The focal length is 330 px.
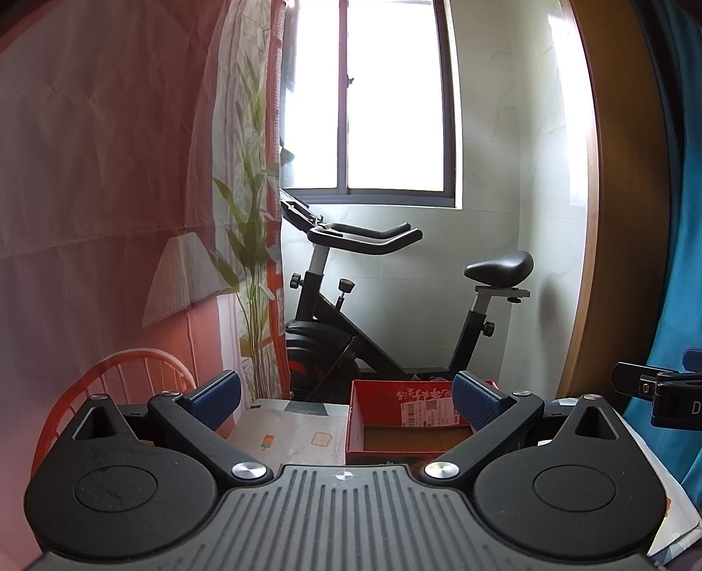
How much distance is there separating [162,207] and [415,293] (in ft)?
3.660

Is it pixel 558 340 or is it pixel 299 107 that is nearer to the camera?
pixel 558 340

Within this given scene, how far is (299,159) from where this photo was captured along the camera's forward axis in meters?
1.470

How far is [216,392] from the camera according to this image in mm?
117

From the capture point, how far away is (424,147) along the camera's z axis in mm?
1369

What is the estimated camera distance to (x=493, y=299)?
1344 millimetres

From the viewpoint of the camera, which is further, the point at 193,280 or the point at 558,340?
the point at 558,340

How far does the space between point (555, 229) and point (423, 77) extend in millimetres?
949

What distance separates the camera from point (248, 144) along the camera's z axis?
27.42 inches

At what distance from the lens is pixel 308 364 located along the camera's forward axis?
46.17 inches

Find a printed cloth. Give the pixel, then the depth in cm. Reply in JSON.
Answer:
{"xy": [299, 433], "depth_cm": 68.1}

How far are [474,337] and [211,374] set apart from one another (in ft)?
2.858

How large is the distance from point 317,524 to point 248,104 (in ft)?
2.637

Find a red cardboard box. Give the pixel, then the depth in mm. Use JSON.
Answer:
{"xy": [406, 417], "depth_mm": 672}

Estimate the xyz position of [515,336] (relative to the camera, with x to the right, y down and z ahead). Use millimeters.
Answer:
(726, 172, 1268)

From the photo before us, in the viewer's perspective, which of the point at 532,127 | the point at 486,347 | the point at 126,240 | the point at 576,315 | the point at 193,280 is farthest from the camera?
the point at 486,347

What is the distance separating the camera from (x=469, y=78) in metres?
1.112

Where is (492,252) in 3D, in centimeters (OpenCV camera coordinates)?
(62.0, -18.6, 128.8)

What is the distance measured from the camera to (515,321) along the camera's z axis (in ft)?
4.213
